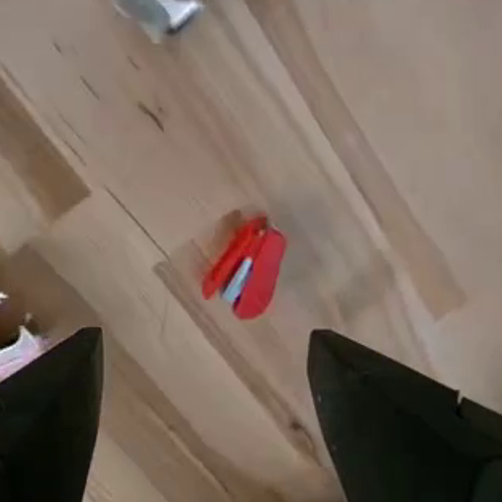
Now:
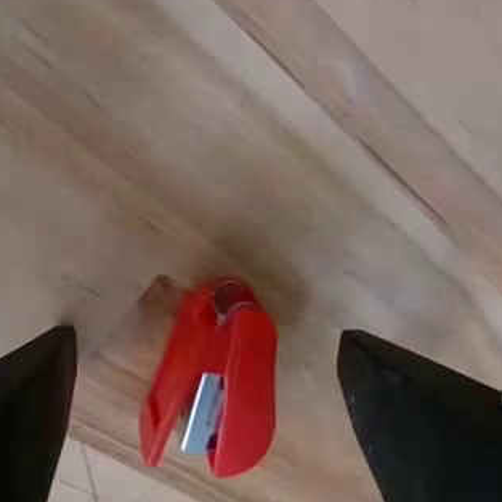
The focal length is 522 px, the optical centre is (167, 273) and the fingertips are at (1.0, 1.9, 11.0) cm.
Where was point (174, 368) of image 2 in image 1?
[230, 255]
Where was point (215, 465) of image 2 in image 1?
[236, 311]
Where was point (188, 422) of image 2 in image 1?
[228, 286]
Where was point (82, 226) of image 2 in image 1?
[211, 178]
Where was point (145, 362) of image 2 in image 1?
[214, 254]
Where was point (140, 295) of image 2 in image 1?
[223, 215]
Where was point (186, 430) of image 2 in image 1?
[226, 288]
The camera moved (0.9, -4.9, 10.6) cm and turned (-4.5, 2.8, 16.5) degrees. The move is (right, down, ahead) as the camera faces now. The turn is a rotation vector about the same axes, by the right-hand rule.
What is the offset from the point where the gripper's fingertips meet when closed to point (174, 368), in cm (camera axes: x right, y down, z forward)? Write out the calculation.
Match in image 1: (230, 255)
Lens distortion: small
Corrected for the turn = (230, 255) rotated by (4.5, -2.8, -16.5) degrees = (191, 201)
Shift in y = 201 - 368 = -167 px
Pixels from centre = 201 - 273 = -72 px
Depth = (focal length * move down - pixels from centre * move ahead) / shift = (522 * (-4.9) - (-72) * 10.6) / (-167) = (-2557.8 - (-763.2)) / (-167) = -1794.6 / (-167) = 10.7 cm
Right of the camera = (x - centre x) * depth / focal length = (174 - 167) * 10.7 / 522 = 0.1 cm
Down from the camera = (y - centre y) * depth / focal length = (368 - 273) * 10.7 / 522 = 1.9 cm
From the fingertips = (right, down, depth) - fingertips = (0.1, 1.9, 10.7) - (1.0, 1.9, 11.0) = (-0.9, 0.0, -0.3) cm
Would closing now pinch that exact spot? yes
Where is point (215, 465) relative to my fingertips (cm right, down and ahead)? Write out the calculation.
Match in image 1: (236, 311)
Lens distortion: small
Corrected for the turn = (236, 311) rotated by (4.5, -2.8, -16.5) degrees = (212, 253)
Shift in y = 253 - 465 = -212 px
Pixels from centre = 253 - 273 = -20 px
Depth = (focal length * move down - pixels from centre * move ahead) / shift = (522 * (-4.9) - (-20) * 10.6) / (-212) = (-2557.8 - (-212)) / (-212) = -2345.8 / (-212) = 11.1 cm
Right of the camera = (x - centre x) * depth / focal length = (215 - 167) * 11.1 / 522 = 1.0 cm
Down from the camera = (y - centre y) * depth / focal length = (465 - 273) * 11.1 / 522 = 4.1 cm
From the fingertips = (right, down, depth) - fingertips = (1.0, 4.1, 11.1) - (1.0, 1.9, 11.0) = (0.0, 2.2, 0.1) cm
Would closing now pinch that exact spot? no
